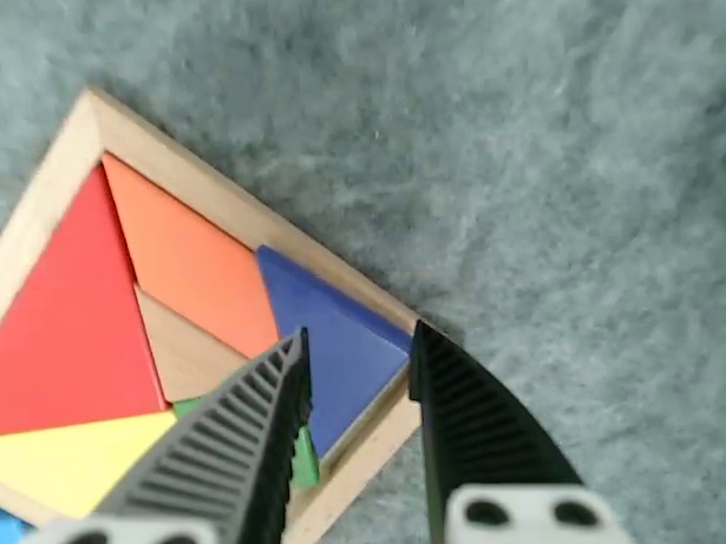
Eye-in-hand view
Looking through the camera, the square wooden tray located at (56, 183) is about 128 millimeters away.
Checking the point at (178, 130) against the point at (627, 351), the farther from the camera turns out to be the point at (627, 351).
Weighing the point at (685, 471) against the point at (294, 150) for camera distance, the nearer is the point at (294, 150).
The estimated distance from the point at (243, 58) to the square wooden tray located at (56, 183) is 54 millimeters.
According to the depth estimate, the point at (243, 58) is 127 millimeters from the camera.
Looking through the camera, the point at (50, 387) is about 146 millimeters away.
